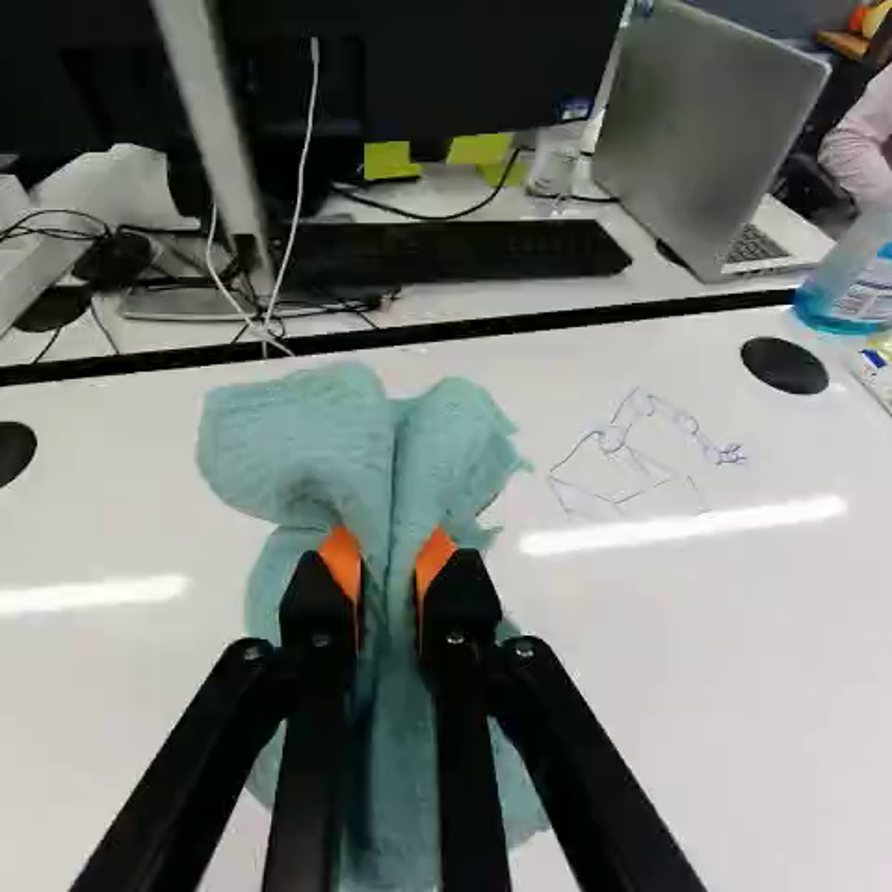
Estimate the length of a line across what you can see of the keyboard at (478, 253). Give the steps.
True size: about 41.6 cm
Edge pixels: (292, 256), (623, 251)
Size in the image = sqrt((623 - 292)^2 + (256 - 251)^2) = 331 px
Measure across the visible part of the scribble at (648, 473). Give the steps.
True size: about 10.6 cm
Edge pixels: (601, 426), (686, 512)
Size in the image = sqrt((686 - 601)^2 + (512 - 426)^2) = 121 px
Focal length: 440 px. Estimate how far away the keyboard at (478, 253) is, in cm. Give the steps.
Distance from the camera = focal length * true size / size in the image = 440 * 41.6 / 331 = 55.3 cm
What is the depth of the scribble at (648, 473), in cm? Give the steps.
Distance from the camera = focal length * true size / size in the image = 440 * 10.6 / 121 = 38.5 cm
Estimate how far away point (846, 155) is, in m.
0.952
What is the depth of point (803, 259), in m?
0.567
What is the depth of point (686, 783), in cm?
27.2
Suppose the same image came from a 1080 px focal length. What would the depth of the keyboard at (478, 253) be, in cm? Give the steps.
Distance from the camera = focal length * true size / size in the image = 1080 * 41.6 / 331 = 135.7 cm
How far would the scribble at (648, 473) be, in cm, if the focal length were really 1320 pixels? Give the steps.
Distance from the camera = focal length * true size / size in the image = 1320 * 10.6 / 121 = 115.6 cm
